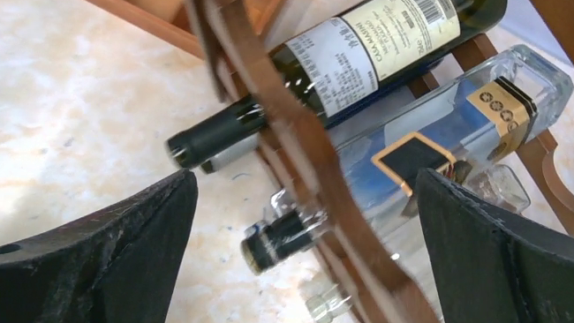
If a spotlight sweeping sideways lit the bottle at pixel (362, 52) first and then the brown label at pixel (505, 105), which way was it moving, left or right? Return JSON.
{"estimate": "right"}
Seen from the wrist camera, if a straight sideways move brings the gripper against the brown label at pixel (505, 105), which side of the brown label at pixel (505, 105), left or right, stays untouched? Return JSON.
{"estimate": "right"}
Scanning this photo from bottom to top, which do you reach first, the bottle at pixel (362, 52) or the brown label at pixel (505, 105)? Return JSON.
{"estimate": "the brown label"}
